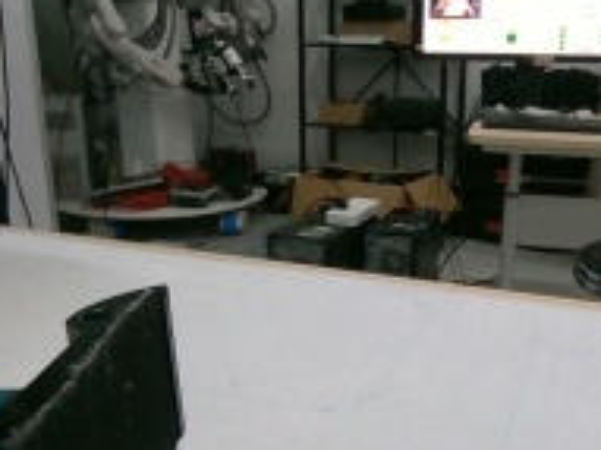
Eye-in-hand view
How do the point at (489, 118) and the point at (388, 48) compare, which is closer to the camera?

The point at (489, 118).

How do the point at (385, 133) and the point at (7, 354) compare, which is closer to the camera?

The point at (7, 354).

How do the point at (158, 231) and the point at (11, 48) compare, which is closer to the camera?

The point at (11, 48).

How far is the point at (70, 127) from where the picture was taken?

10 feet.

In three-dimensional space, how far apart are the point at (70, 127) and the point at (388, 48)?

5 feet.

Find the real distance, not the image one, between the point at (385, 133) and the point at (489, 118).

6 feet.

